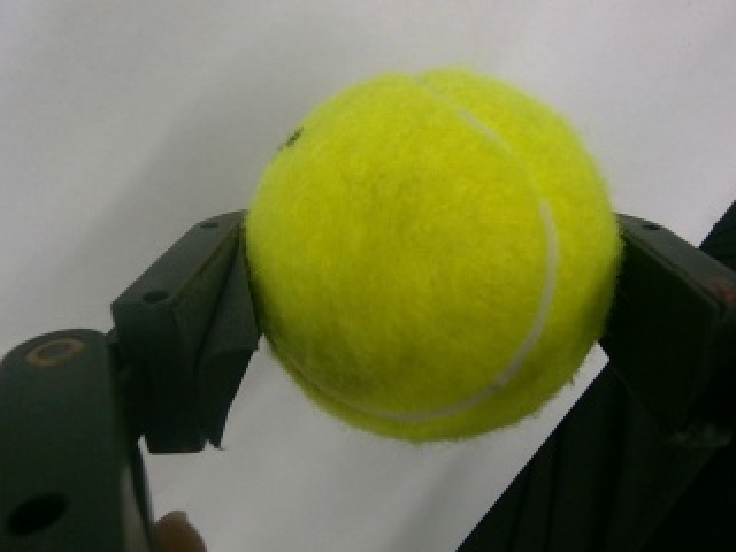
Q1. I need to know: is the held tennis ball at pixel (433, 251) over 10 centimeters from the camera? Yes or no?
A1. no

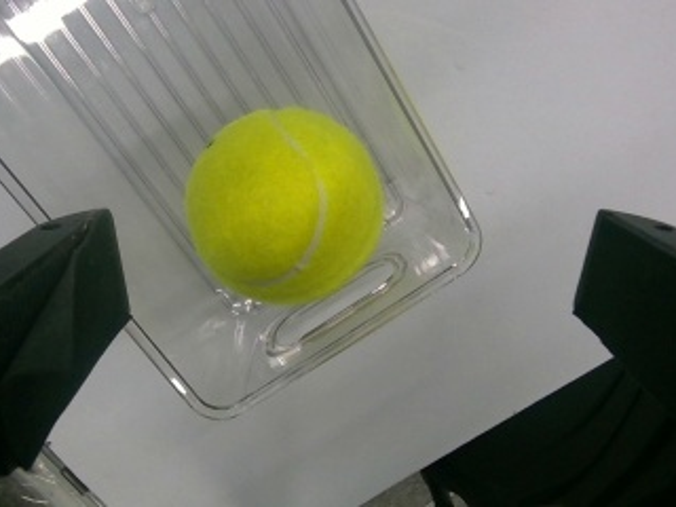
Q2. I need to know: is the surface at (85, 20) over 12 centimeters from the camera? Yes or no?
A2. yes

